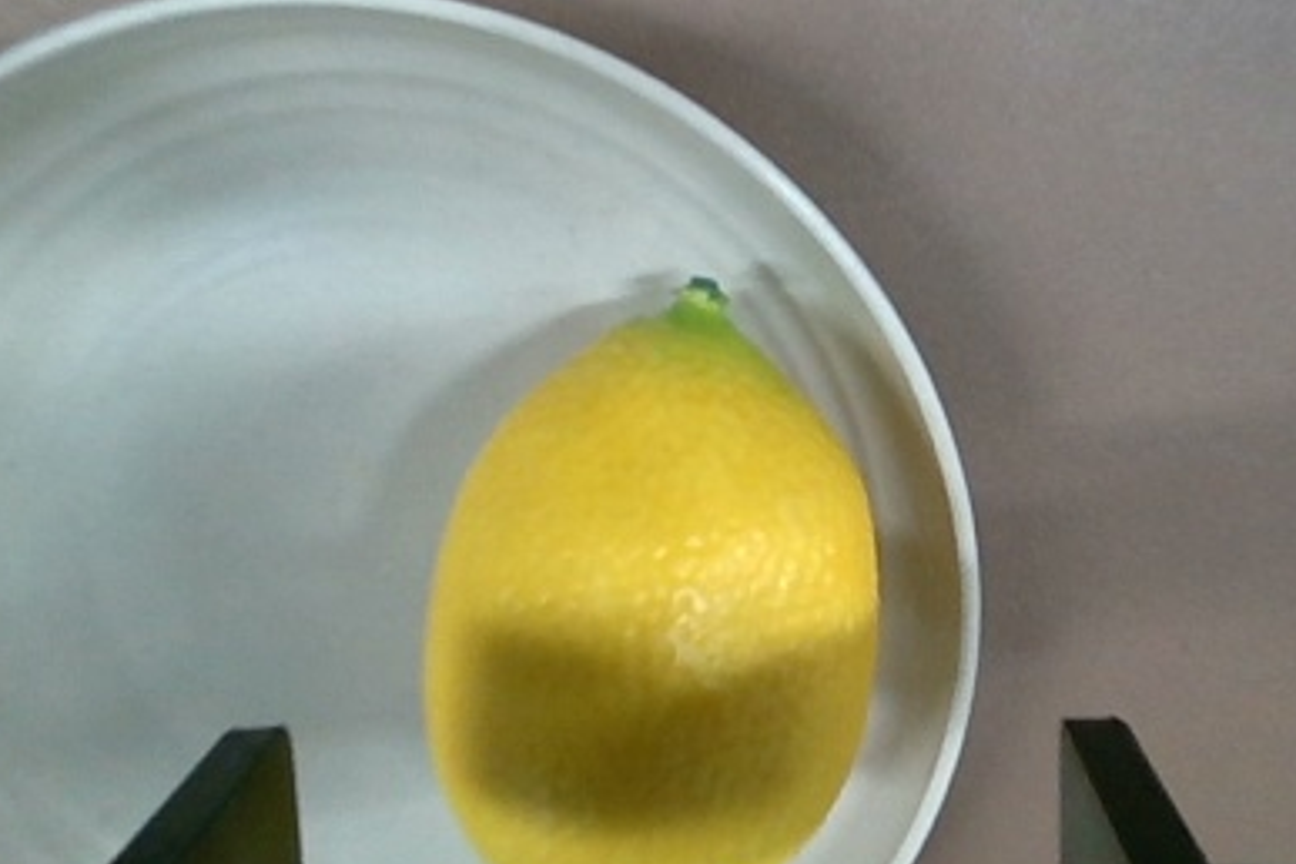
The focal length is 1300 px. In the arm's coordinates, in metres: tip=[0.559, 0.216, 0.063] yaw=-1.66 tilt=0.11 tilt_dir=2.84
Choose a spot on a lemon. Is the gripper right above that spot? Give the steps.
Lemon: at (651, 624)
Where the gripper would land: (685, 715)
Gap right in the image: about -0.004 m
Gap up in the image: about 0.012 m
Image right, in the arm's axes = (cos(yaw), sin(yaw)) = (cos(-1.66), sin(-1.66)) = (-0.089, -0.996)
Image up, in the arm's axes = (-sin(yaw), cos(yaw)) = (0.996, -0.089)
Move = gap right * image right + gap up * image up = -0.004 * (-0.089, -0.996) + 0.012 * (0.996, -0.089) = (0.012, 0.003) m
New position = tip + move = (0.559, 0.216) + (0.012, 0.003) = (0.571, 0.219) m
Length of the move = sqrt(0.012^2 + 0.003^2) = 0.012 m
Lined up (within 0.02 m)? 0.012 < 0.02, so yes
